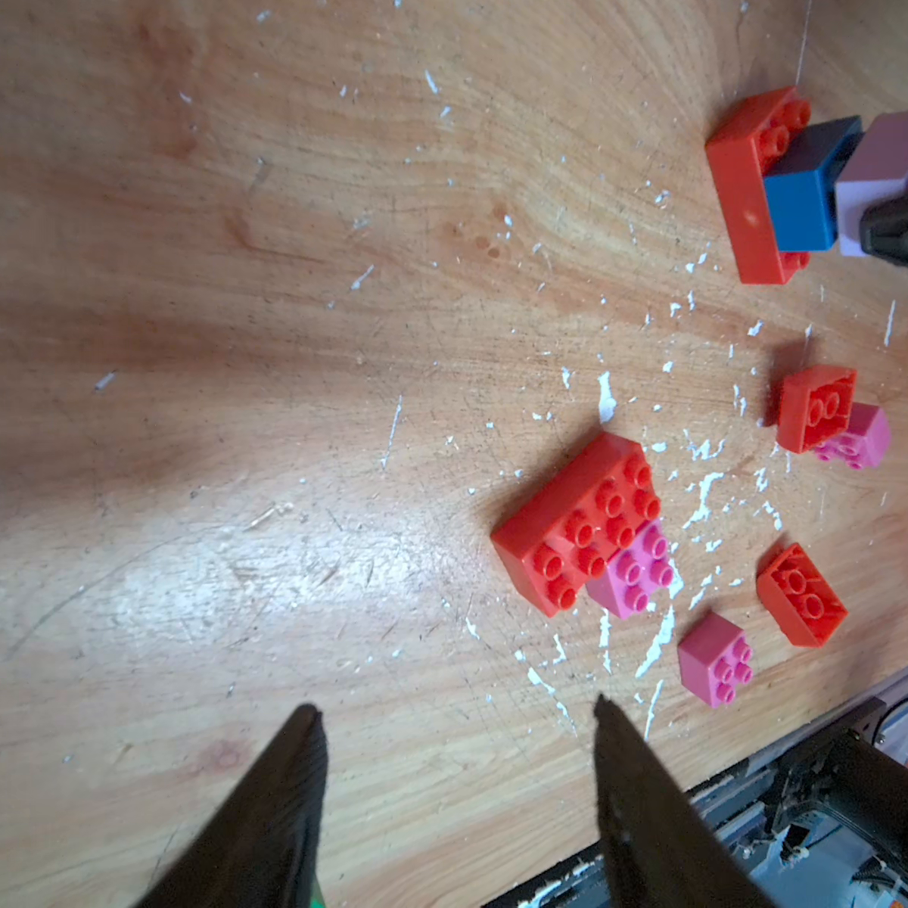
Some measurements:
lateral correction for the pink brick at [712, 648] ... right
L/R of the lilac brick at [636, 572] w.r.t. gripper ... right
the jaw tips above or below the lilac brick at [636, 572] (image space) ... below
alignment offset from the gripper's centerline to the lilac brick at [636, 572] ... 2.9 inches to the right, then 1.8 inches down
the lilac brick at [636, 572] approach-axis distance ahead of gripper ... 3.7 inches
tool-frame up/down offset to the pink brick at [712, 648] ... 4.9 inches down
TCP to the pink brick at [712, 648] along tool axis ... 5.2 inches
